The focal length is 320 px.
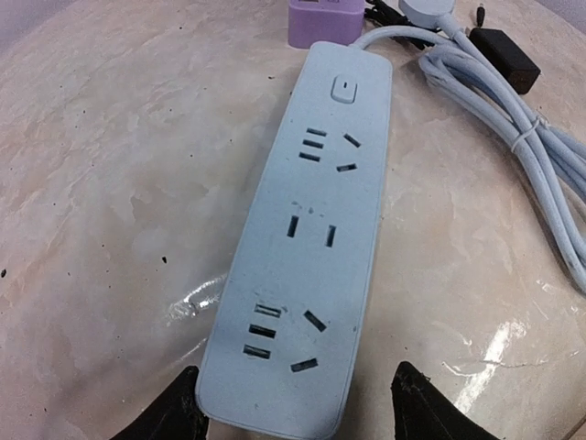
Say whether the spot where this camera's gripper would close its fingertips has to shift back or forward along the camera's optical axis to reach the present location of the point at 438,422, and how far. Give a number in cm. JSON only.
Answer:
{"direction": "back", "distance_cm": 3.5}

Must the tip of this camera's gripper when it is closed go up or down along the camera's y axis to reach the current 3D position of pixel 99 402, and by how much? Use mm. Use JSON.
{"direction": "down", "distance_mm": 25}

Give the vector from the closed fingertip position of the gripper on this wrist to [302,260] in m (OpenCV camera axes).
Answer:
(0.001, -0.038, 0.006)

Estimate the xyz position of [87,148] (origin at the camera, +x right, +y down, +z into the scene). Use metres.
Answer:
(-0.121, -0.043, 0.161)

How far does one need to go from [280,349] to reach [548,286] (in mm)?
134

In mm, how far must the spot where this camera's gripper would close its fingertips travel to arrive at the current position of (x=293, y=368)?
12

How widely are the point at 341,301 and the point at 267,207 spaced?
0.128ft

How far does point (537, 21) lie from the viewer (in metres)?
0.257

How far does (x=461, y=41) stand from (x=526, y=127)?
65 mm

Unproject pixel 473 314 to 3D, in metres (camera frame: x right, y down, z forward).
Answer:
(0.077, 0.040, 0.120)

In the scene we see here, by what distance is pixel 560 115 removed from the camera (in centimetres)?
17.8

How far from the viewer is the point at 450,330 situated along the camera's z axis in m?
0.117

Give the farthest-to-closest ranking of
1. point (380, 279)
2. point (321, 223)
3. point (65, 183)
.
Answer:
point (65, 183)
point (380, 279)
point (321, 223)

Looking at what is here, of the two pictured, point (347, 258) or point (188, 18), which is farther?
point (188, 18)

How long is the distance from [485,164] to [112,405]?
0.215 meters

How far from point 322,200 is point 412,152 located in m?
0.074

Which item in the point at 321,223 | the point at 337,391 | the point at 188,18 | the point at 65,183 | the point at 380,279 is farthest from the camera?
the point at 188,18

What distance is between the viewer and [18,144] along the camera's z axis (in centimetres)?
16.6

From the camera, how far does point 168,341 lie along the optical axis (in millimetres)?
116

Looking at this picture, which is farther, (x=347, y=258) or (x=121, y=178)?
(x=121, y=178)

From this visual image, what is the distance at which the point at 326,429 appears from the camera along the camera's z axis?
0.256 ft

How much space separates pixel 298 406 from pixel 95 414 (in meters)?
0.091

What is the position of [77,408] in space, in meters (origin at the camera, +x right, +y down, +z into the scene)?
(-0.093, 0.080, 0.100)

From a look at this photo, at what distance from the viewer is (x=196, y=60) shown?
19.2cm

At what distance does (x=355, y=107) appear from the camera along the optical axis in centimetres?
13.1

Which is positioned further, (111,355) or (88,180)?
(88,180)

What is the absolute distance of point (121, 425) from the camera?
0.099 metres
